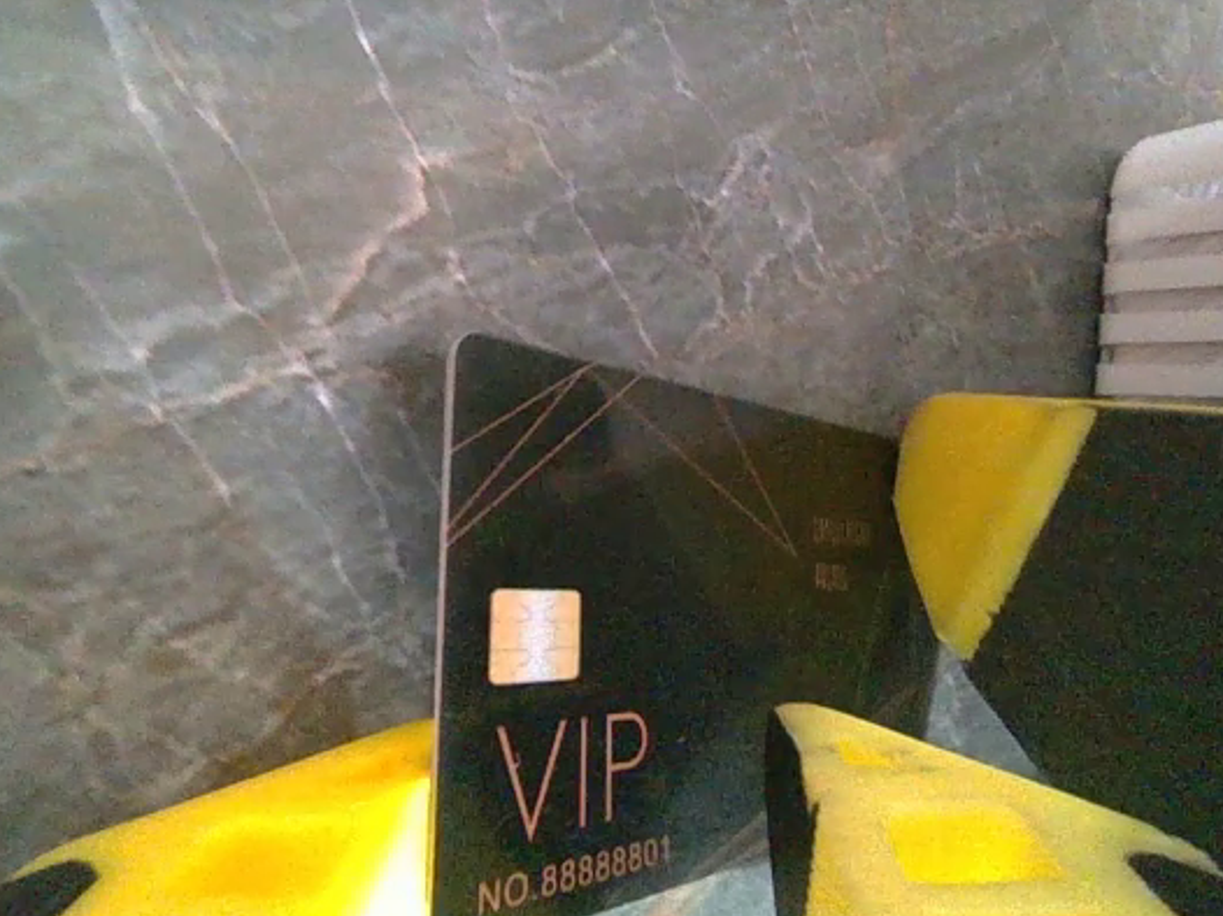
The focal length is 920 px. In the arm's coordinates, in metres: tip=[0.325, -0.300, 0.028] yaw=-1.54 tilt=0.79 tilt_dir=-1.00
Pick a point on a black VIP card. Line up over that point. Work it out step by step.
Black VIP card: at (673, 561)
Going straight down, the gripper lands at: (608, 745)
Offset right in the image ≈ 0.012 m
Offset up in the image ≈ 0.018 m
Image right, in the arm's axes = (cos(yaw), sin(yaw)) = (cos(-1.54), sin(-1.54)) = (0.031, -1.000)
Image up, in the arm's axes = (-sin(yaw), cos(yaw)) = (1.000, 0.031)
Move = offset right × image right + offset up × image up = 0.012 × (0.031, -1.000) + 0.018 × (1.000, 0.031) = (0.018, -0.011) m
Target = tip + move = (0.325, -0.300) + (0.018, -0.011) = (0.343, -0.311) m
Length of the move = √(0.018² + (-0.011)²) = 0.021 m
Lined up before the move (within 0.02 m)? 0.021 ≥ 0.02, so no
